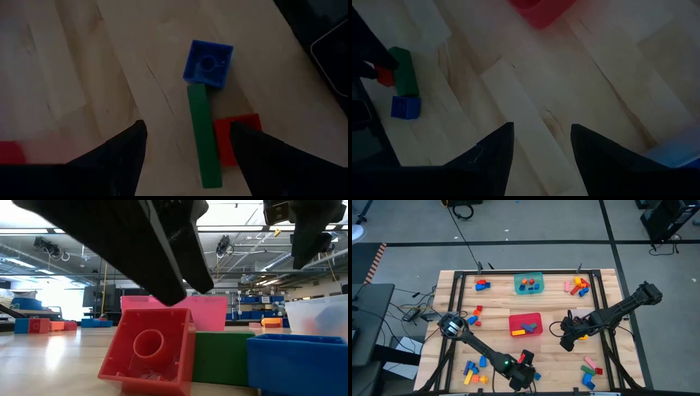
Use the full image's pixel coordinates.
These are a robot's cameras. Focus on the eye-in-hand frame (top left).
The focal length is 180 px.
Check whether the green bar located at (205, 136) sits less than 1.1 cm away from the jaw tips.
no
